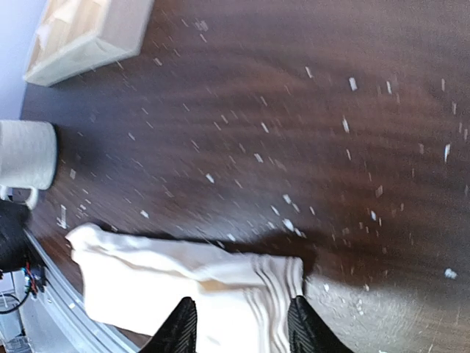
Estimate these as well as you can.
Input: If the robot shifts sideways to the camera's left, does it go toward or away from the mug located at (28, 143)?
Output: toward
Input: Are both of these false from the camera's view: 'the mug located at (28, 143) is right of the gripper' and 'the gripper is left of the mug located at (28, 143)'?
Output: yes
